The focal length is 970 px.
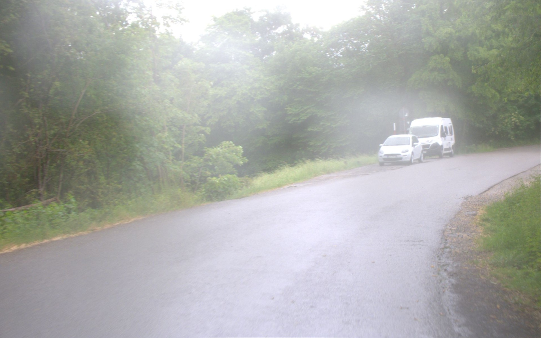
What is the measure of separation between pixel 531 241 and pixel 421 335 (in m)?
7.16

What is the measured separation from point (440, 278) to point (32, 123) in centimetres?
1774

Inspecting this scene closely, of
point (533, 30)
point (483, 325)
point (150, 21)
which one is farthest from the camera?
point (150, 21)

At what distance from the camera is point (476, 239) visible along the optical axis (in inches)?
623

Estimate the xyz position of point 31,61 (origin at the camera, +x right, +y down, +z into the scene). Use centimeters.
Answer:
(-650, -283, 2652)

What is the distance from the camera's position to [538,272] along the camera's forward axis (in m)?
12.1

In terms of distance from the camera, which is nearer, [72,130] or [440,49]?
[72,130]

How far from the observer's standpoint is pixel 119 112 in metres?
29.0

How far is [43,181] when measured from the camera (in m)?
26.3

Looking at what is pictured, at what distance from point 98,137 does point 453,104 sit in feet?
161

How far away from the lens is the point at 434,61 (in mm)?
75121

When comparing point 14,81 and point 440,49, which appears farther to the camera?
point 440,49

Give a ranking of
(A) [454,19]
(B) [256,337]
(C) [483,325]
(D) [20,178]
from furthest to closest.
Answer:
(A) [454,19]
(D) [20,178]
(C) [483,325]
(B) [256,337]

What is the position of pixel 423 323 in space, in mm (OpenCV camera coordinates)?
(1389, 1408, 8650)

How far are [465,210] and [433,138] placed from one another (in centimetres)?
3528

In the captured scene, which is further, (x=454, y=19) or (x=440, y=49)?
(x=454, y=19)

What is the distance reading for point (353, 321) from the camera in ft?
28.4

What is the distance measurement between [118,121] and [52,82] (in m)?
3.08

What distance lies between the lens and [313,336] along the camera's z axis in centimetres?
791

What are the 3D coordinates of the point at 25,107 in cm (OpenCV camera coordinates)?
(-680, -161, 2701)

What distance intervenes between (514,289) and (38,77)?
55.9 ft

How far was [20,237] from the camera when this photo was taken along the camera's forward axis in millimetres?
14625

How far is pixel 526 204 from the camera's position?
63.4 feet
